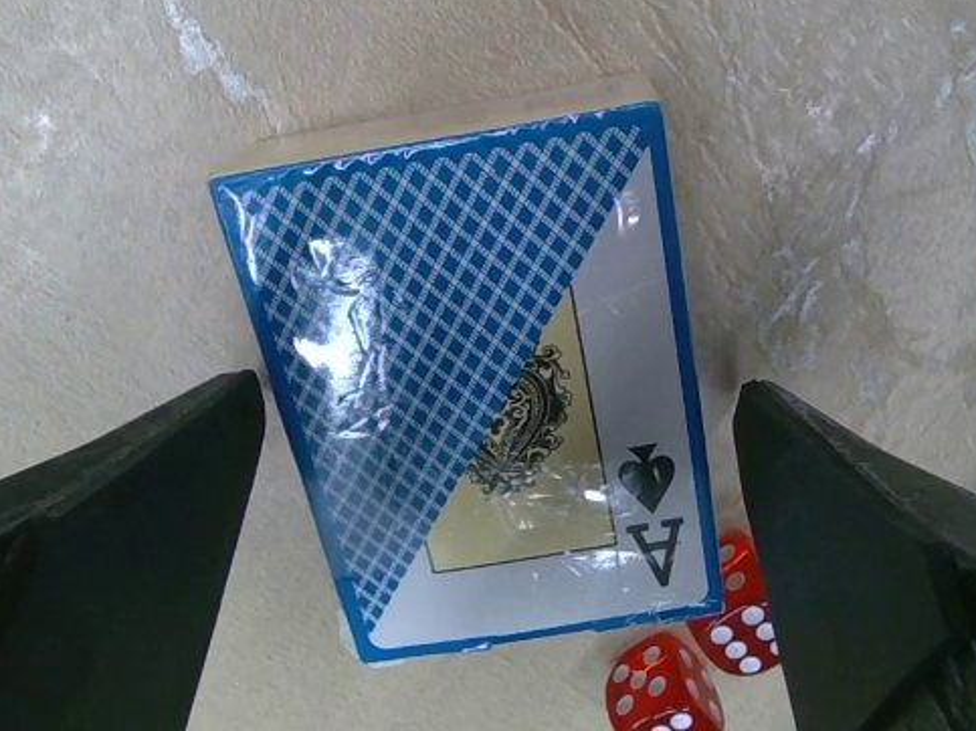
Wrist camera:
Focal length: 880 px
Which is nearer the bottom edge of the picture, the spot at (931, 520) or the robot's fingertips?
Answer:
The spot at (931, 520).
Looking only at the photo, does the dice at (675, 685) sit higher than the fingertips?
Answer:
No.
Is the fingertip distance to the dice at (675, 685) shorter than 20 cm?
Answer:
Yes.
